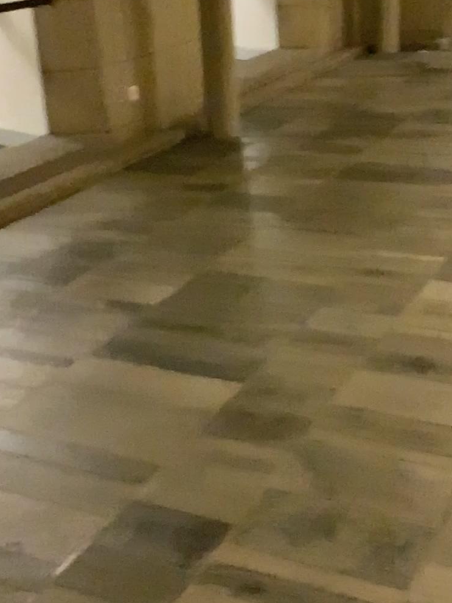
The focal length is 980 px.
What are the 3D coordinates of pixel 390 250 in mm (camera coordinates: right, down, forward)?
(700, -215, 4113)

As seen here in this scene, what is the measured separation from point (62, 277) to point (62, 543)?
5.88 ft

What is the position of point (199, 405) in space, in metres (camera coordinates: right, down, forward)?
(-0.08, 0.32, 2.98)

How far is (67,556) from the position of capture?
234cm

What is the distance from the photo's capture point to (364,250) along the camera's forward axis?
4127mm

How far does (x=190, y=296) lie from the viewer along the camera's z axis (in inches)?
149

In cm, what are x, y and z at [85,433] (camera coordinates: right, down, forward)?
(-41, 38, 286)

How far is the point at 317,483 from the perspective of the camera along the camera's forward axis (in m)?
2.56

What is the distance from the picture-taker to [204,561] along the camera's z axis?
7.54 ft

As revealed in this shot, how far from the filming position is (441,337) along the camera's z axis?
3321 mm

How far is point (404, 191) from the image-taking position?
4854 mm

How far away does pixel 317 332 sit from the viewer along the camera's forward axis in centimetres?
341

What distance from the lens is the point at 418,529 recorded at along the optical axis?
2.36m
